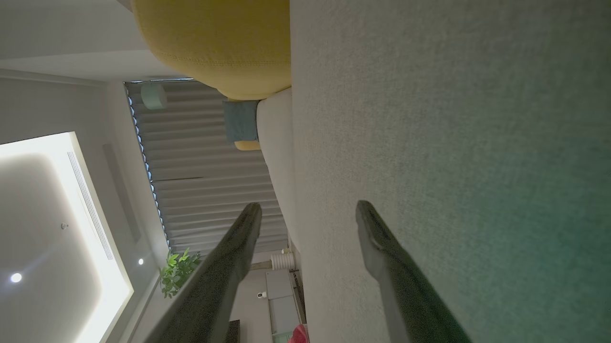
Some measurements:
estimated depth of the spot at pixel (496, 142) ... 8.1 cm
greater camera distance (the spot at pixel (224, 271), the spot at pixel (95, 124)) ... the spot at pixel (95, 124)
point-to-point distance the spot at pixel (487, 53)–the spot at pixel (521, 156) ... 3.7 cm
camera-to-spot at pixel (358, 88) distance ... 15.6 cm
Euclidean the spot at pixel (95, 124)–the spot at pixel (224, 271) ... 394.9 cm
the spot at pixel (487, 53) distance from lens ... 7.8 cm
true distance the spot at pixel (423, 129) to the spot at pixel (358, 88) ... 6.4 cm
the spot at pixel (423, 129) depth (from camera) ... 11.0 cm
